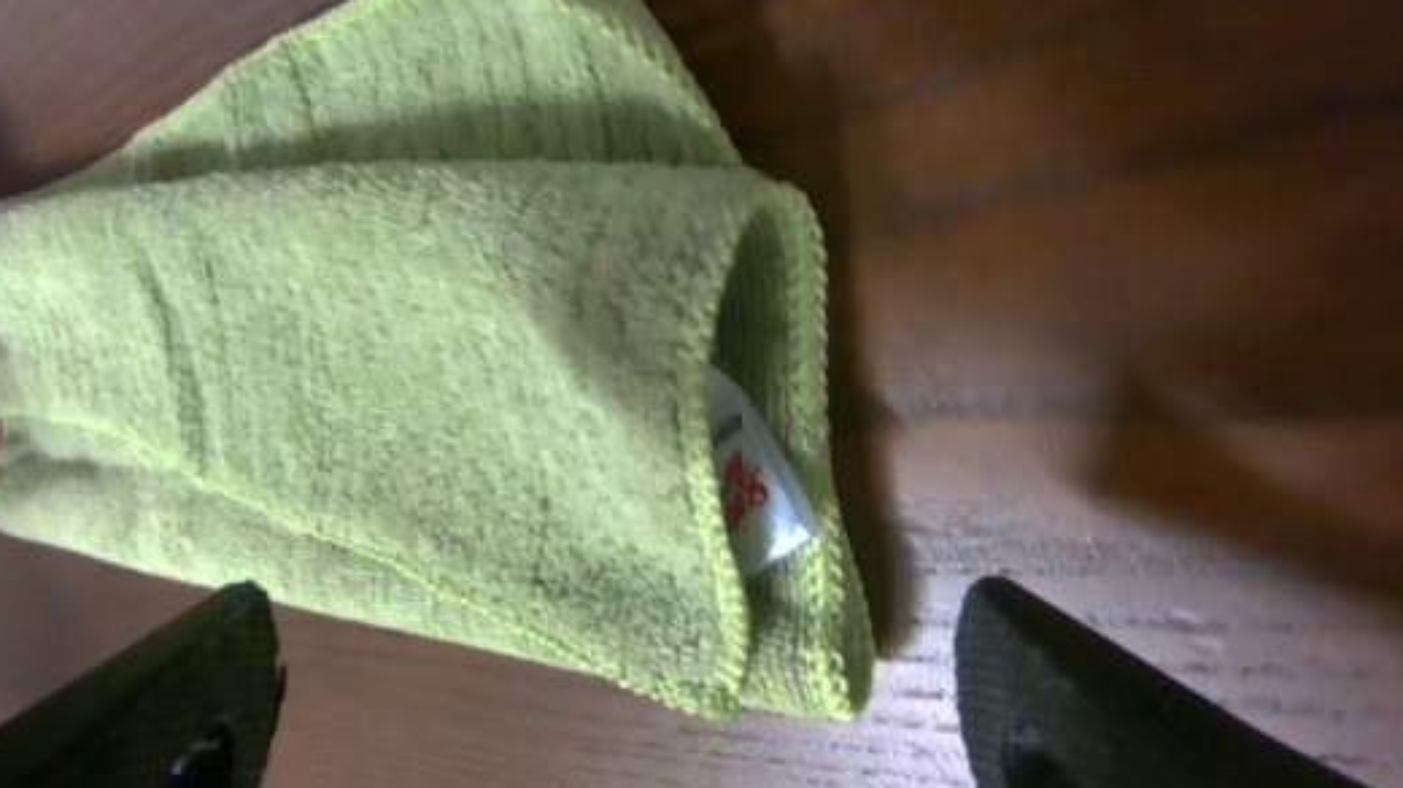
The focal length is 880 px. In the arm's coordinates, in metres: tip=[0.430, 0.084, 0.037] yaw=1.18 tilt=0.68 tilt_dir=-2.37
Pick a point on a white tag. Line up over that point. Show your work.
White tag: at (764, 505)
Spot straight below the gripper: (739, 555)
Error right in the picture ≈ 0.001 m
Error up in the picture ≈ 0.006 m
Picture right, in the arm's axes = (cos(yaw), sin(yaw)) = (cos(1.18), sin(1.18)) = (0.381, 0.925)
Picture up, in the arm's axes = (-sin(yaw), cos(yaw)) = (-0.925, 0.381)
Move = error right · picture right + error up · picture up = 0.001 · (0.381, 0.925) + 0.006 · (-0.925, 0.381) = (-0.005, 0.003) m
Target = tip + move = (0.430, 0.084) + (-0.005, 0.003) = (0.425, 0.087) m
Length of the move = √((-0.005)² + 0.003²) = 0.006 m
Lined up to begin with (within 0.02 m)? 0.006 < 0.02, so yes
